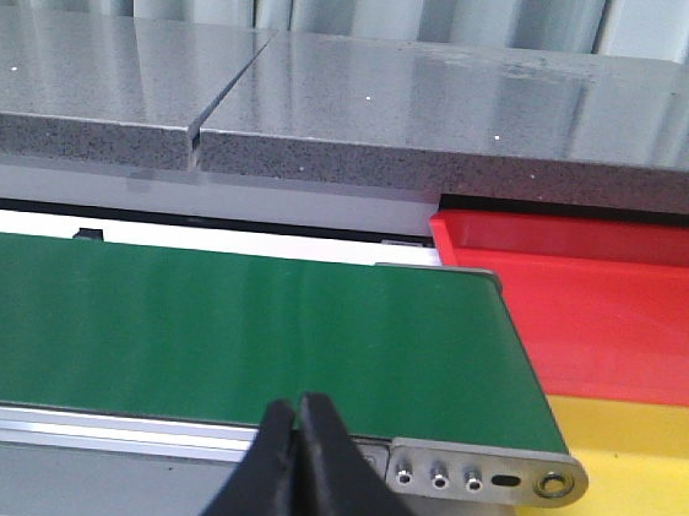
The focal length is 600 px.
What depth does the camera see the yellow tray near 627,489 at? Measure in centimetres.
32.2
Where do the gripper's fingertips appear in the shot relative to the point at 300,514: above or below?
above
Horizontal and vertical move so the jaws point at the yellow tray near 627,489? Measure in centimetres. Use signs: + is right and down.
17.2, 14.6
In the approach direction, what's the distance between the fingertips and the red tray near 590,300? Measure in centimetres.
35.8
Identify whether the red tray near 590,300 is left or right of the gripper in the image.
right
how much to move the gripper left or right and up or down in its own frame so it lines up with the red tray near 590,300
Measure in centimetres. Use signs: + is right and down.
23.5, 11.7
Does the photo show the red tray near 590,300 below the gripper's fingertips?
no
